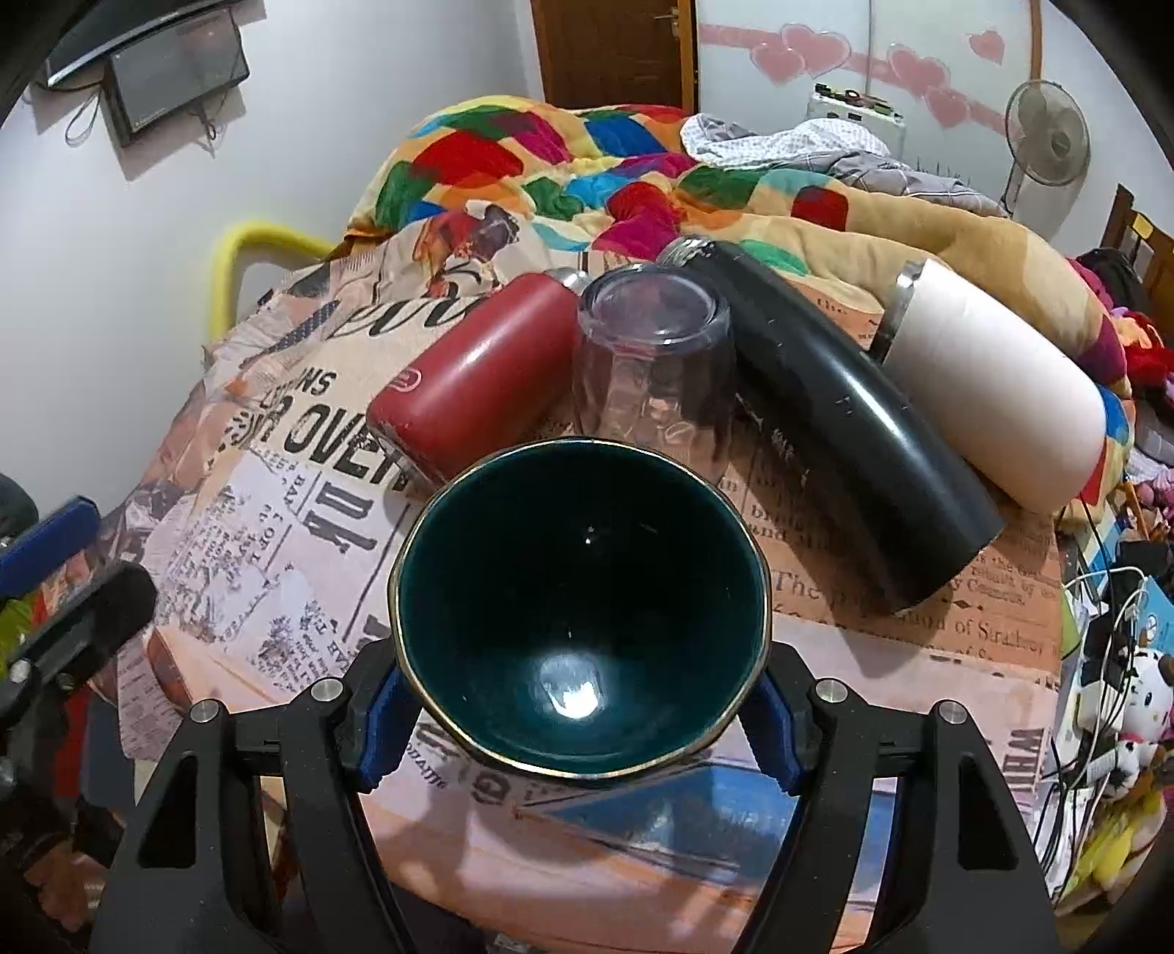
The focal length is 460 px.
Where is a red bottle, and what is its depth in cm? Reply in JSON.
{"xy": [486, 382], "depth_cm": 18.2}
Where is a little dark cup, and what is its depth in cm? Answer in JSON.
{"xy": [580, 597], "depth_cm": 12.2}
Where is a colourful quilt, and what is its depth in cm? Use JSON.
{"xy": [605, 180], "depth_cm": 61.4}
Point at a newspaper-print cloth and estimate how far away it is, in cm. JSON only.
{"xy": [271, 514], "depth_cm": 23.0}
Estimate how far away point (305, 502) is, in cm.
23.0
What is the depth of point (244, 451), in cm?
26.6
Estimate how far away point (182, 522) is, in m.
0.277
